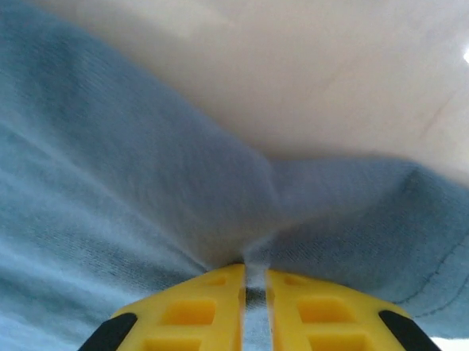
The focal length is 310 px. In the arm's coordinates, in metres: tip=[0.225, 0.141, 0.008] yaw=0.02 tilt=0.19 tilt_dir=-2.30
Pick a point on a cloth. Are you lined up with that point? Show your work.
Cloth: pixel (129, 196)
Spot straight below the gripper: (255, 279)
Gap right in the image ~ -0.031 m
Gap up in the image ~ 0.031 m
Image right, in the arm's axes = (cos(yaw), sin(yaw)) = (cos(0.02), sin(0.02)) = (1.000, 0.020)
Image up, in the arm's axes = (-sin(yaw), cos(yaw)) = (-0.020, 1.000)
Move = gap right * image right + gap up * image up = -0.031 * (1.000, 0.020) + 0.031 * (-0.020, 1.000) = (-0.032, 0.030) m
Target = tip + move = (0.225, 0.141) + (-0.032, 0.030) = (0.193, 0.171) m
Length of the move = sqrt((-0.032)**2 + 0.030**2) = 0.044 m
Lined up (within 0.02 m)? 0.044 >= 0.02, so no
